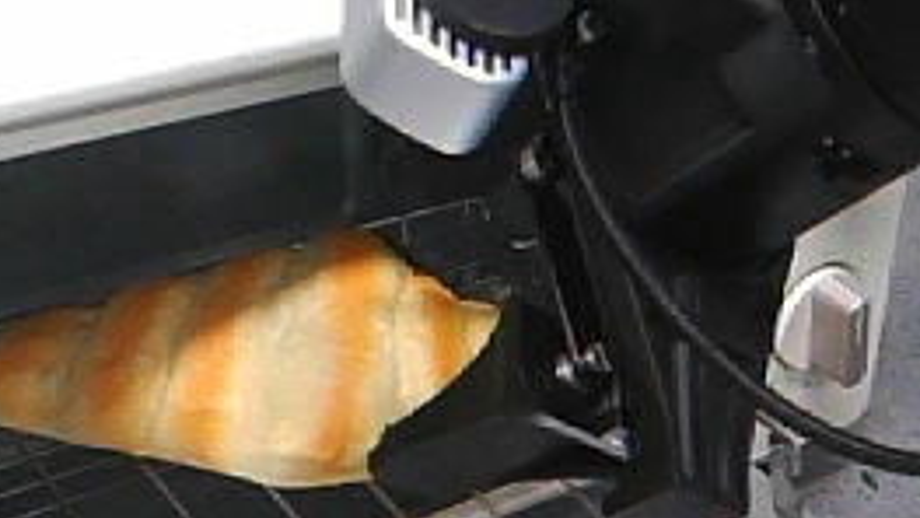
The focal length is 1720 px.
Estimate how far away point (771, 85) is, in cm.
29.3
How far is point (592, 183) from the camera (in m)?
0.30
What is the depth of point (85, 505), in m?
0.49
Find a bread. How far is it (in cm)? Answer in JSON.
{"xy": [267, 369], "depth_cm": 42.0}
